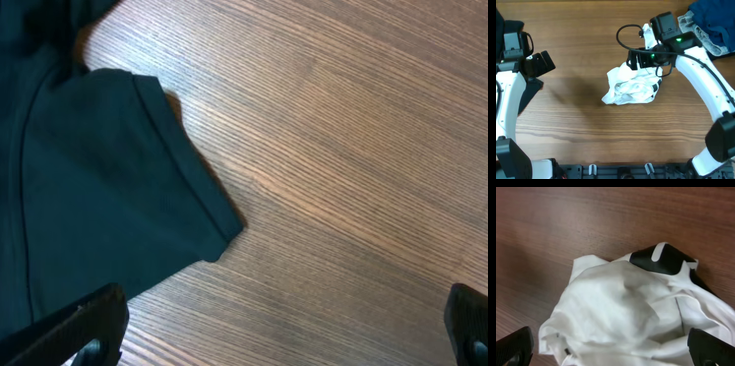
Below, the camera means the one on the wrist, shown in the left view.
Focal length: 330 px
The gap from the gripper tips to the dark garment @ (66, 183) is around eighteen centimetres.
